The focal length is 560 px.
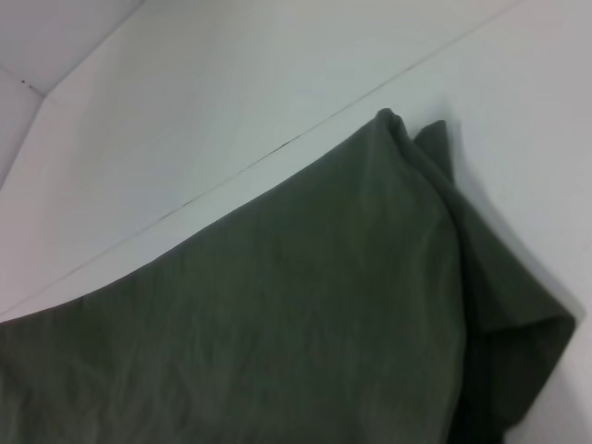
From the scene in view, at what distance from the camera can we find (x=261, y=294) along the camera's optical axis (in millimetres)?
359

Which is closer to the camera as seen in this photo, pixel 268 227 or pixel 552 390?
pixel 552 390

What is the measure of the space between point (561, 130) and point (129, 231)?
0.41m

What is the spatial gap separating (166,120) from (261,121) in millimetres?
198

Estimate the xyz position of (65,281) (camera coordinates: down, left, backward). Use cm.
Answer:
(6.0, 24.8, -59.5)

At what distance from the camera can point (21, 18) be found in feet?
3.46

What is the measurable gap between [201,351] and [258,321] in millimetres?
50

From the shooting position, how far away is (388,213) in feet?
1.04

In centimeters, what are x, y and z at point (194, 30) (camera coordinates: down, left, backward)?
(-25.5, 14.0, -74.4)

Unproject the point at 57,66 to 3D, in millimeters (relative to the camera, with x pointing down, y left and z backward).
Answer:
(-316, 486, -1131)

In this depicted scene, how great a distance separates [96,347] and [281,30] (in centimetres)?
34.4

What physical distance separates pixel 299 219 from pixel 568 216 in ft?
0.57

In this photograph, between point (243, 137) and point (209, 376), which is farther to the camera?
point (243, 137)

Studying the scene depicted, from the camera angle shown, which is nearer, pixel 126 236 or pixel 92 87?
pixel 126 236

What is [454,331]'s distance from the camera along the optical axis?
0.827ft

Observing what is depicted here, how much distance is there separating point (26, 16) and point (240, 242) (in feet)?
2.91

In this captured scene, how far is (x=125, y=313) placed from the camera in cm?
46.4

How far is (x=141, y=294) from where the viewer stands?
463 millimetres

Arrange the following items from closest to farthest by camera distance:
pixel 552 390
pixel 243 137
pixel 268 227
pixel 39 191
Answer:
pixel 552 390 < pixel 268 227 < pixel 243 137 < pixel 39 191

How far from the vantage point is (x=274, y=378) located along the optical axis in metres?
0.31

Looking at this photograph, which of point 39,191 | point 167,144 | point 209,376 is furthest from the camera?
point 39,191

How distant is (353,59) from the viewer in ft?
1.44

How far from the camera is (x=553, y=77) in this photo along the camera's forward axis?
297 millimetres
